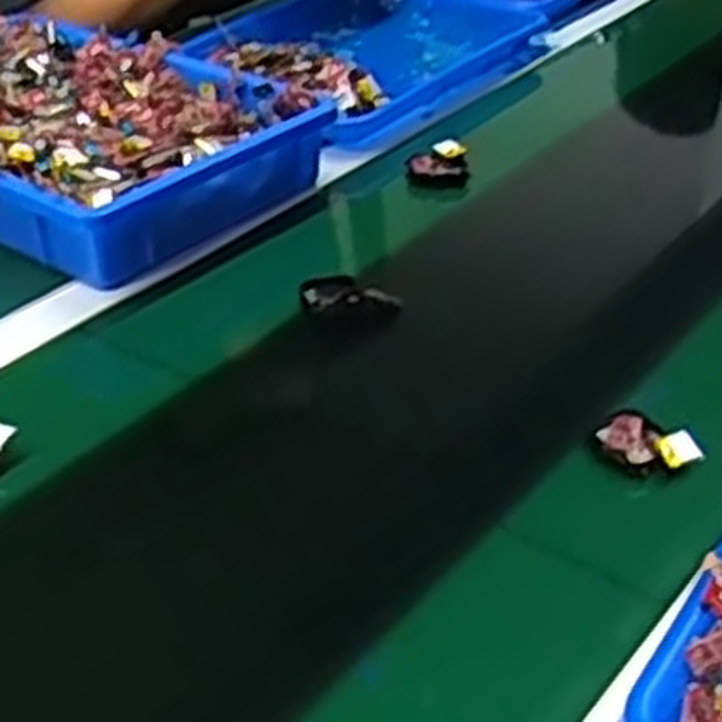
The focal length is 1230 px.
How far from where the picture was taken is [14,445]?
2.125ft

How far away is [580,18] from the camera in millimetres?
1258

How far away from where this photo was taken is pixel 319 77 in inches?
40.33

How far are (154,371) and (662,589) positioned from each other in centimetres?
32.0

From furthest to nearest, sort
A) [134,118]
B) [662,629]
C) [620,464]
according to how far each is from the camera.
[134,118] > [620,464] > [662,629]

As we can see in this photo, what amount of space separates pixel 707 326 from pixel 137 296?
1.251ft

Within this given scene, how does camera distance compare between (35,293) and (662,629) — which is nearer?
(662,629)

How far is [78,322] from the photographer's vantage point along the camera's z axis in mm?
760

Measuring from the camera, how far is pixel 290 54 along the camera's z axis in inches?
40.42

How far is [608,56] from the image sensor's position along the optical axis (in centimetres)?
201.8

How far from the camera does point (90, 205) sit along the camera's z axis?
78.0cm

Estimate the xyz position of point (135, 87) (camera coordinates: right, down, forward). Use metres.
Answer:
(-0.175, -0.212, 0.960)

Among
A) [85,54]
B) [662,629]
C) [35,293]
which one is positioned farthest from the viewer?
[85,54]

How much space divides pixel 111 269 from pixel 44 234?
0.169ft

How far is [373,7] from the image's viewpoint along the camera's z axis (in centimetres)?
124.2

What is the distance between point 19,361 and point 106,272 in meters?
0.088

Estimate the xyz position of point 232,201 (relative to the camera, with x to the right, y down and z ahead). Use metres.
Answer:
(-0.089, -0.110, 0.857)

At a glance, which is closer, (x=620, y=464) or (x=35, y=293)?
(x=620, y=464)

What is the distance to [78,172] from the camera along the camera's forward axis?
2.684ft

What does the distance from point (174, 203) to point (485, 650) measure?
1.285 ft

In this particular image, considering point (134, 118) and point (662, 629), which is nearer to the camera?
point (662, 629)

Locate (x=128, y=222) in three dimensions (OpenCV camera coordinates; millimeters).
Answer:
(-146, -87, 774)

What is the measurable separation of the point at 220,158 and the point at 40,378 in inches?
8.68
